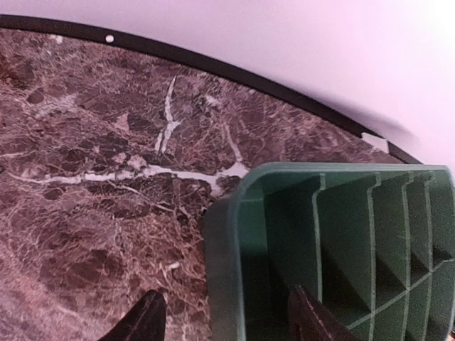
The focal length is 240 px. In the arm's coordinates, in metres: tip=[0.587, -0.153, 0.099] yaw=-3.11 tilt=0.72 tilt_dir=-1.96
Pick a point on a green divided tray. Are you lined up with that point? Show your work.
Green divided tray: pixel (357, 234)
Spot straight below the gripper: (184, 266)
Error right in the picture ≈ 0.127 m
Error up in the picture ≈ 0.017 m
Picture right, in the arm's axes = (cos(yaw), sin(yaw)) = (cos(-3.11), sin(-3.11)) = (-1.000, -0.032)
Picture up, in the arm's axes = (-sin(yaw), cos(yaw)) = (0.032, -1.000)
Move = error right × picture right + error up × picture up = 0.127 × (-1.000, -0.032) + 0.017 × (0.032, -1.000) = (-0.126, -0.021) m
New position = tip + move = (0.587, -0.153) + (-0.126, -0.021) = (0.461, -0.174) m
Distance to move = √((-0.126)² + (-0.021)²) = 0.128 m
Lined up (within 0.02 m)? 0.128 ≥ 0.02, so no
